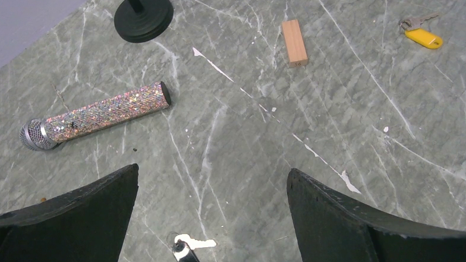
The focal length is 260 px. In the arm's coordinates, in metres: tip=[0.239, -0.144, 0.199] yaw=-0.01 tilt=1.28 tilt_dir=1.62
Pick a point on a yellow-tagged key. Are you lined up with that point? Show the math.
Yellow-tagged key: pixel (419, 35)
Going straight down, the gripper lands at: (245, 212)
Gap right in the image ≈ 0.247 m
Gap up in the image ≈ 0.231 m
Image right, in the arm's axes = (cos(yaw), sin(yaw)) = (cos(-0.01), sin(-0.01)) = (1.000, -0.010)
Image up, in the arm's axes = (-sin(yaw), cos(yaw)) = (0.010, 1.000)
Move = gap right · image right + gap up · image up = 0.247 · (1.000, -0.010) + 0.231 · (0.010, 1.000) = (0.249, 0.229) m
New position = tip + move = (0.239, -0.144) + (0.249, 0.229) = (0.488, 0.085) m
Length of the move = √(0.249² + 0.229²) = 0.338 m
Lined up (within 0.02 m)? 0.338 ≥ 0.02, so no
